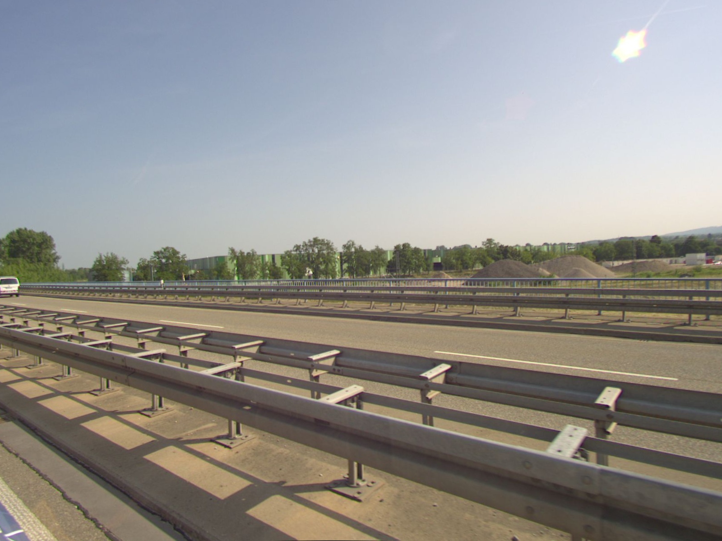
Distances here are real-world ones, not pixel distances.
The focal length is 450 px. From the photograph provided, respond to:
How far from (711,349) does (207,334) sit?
1167 cm

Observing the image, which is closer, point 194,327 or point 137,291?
point 194,327

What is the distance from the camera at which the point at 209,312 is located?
19577 millimetres

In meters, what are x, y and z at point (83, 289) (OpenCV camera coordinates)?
(-22.38, 1.48, 35.08)

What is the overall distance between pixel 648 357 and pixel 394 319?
7.69 m

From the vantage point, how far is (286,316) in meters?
17.0

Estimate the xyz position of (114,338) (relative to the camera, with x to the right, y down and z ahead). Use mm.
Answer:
(-6674, 1791, 11811)

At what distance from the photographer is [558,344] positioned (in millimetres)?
9949

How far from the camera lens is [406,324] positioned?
13.8 metres

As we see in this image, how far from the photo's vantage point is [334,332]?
41.0ft

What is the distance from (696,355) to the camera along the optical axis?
865 cm

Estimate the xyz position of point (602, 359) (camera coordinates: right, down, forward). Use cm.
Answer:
(428, 154, 828)

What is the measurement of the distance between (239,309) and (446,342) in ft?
40.2

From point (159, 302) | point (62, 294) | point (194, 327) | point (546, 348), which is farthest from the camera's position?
point (62, 294)

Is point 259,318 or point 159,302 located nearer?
point 259,318

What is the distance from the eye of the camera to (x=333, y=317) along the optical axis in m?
16.3

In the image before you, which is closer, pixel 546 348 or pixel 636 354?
pixel 636 354

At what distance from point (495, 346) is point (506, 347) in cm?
26

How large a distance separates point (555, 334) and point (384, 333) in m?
4.25

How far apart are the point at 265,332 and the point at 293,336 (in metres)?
1.39

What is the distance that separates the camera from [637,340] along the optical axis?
10.3 meters

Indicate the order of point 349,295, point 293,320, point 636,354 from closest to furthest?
point 636,354 < point 293,320 < point 349,295

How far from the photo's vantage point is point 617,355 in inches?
341
